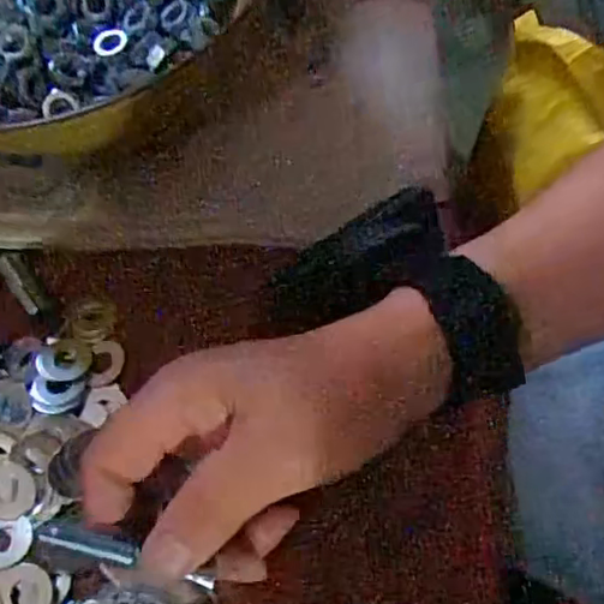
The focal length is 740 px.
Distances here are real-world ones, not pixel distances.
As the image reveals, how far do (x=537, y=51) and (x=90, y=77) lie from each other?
23.7 centimetres

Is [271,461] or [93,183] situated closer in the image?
[271,461]

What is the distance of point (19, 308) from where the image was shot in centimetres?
32.2

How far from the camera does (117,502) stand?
0.784 feet

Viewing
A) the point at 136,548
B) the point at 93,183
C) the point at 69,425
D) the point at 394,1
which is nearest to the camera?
the point at 136,548

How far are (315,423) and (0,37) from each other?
0.226 metres

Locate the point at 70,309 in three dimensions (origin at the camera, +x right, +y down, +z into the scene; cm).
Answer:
(-10.2, 0.3, 32.1)

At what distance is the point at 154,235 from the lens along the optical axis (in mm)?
338

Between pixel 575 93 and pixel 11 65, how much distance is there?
0.948 feet

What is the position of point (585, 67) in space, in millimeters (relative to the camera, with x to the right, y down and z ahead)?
(151, -124, 410)

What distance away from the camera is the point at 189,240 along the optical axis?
1.131 ft

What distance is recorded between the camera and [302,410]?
240 mm

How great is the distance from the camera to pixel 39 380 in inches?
12.18

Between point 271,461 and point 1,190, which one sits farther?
point 1,190

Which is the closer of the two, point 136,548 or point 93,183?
point 136,548

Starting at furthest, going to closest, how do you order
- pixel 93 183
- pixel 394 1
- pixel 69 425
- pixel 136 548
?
pixel 394 1
pixel 93 183
pixel 69 425
pixel 136 548

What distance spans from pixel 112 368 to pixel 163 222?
73 mm

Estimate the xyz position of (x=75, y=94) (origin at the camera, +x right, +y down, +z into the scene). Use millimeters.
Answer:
(-100, -91, 326)

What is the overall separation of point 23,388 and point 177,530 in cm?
11.7

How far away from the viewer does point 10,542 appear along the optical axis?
0.902ft

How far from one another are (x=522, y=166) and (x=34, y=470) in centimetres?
30.6

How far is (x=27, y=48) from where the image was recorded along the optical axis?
329 millimetres

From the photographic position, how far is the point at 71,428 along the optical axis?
0.297 metres
